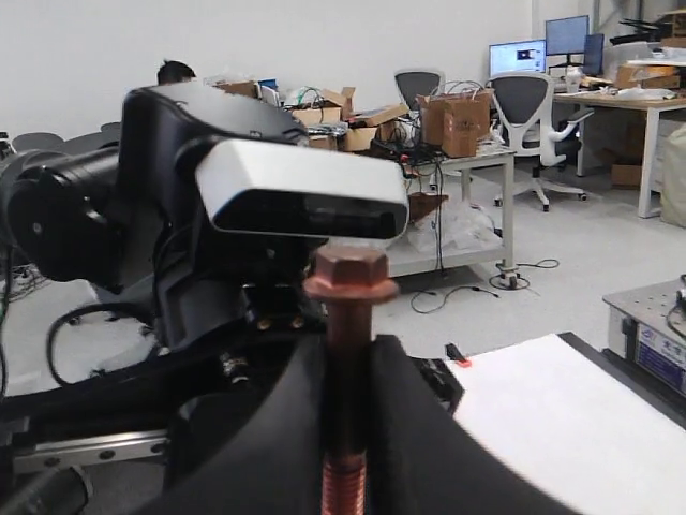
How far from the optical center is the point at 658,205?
2.999 m

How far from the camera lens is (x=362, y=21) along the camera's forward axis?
11.945 feet

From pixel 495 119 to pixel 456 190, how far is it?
2.222ft

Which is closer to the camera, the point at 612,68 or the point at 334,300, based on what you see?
the point at 334,300

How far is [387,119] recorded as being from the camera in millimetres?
2434

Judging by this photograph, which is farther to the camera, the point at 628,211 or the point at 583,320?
the point at 628,211

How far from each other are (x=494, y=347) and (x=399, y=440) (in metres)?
2.050

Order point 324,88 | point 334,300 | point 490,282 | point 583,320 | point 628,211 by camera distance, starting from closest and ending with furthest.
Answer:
point 334,300, point 583,320, point 490,282, point 628,211, point 324,88

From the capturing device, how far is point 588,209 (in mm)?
3207

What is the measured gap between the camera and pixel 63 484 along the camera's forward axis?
1.434 feet

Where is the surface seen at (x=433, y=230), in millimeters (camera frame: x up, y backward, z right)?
(19, -2504, 411)

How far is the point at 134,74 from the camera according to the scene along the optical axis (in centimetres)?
335.3

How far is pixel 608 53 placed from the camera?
351.6cm

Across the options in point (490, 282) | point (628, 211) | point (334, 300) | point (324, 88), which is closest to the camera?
point (334, 300)

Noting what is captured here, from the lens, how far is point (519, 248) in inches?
111.35

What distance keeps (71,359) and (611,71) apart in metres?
3.572

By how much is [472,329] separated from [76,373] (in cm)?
168.1

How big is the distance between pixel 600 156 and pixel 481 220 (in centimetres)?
153.8

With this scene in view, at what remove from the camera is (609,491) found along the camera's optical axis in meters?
0.543

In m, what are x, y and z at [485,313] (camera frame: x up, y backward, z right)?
(-0.341, -2.248, 0.588)

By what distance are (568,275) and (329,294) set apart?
8.494 ft

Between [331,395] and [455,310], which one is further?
[455,310]

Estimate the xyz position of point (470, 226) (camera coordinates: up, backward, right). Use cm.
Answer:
(3.4, -250.6, 58.5)
